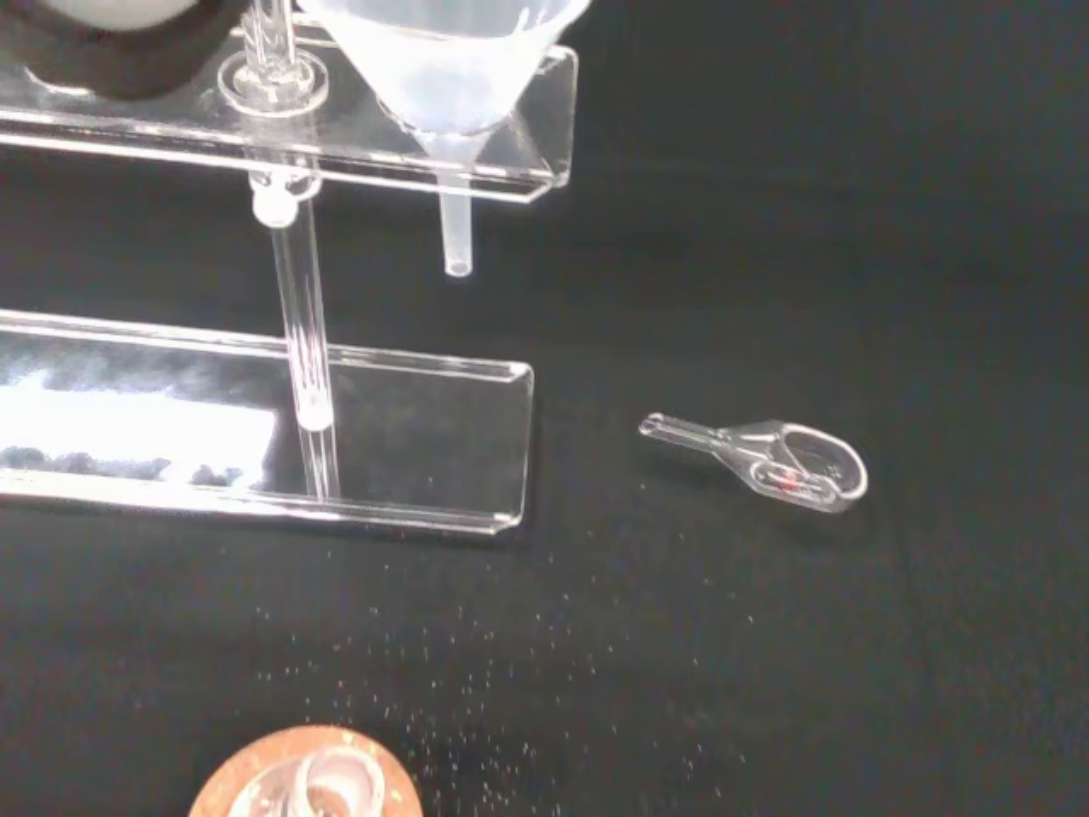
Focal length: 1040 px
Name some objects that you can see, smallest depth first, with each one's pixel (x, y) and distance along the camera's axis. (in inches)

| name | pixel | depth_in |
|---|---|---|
| round wooden cork | [218, 794] | 13.8 |
| clear acrylic rack | [298, 424] | 19.0 |
| clear plastic scoop | [798, 465] | 19.1 |

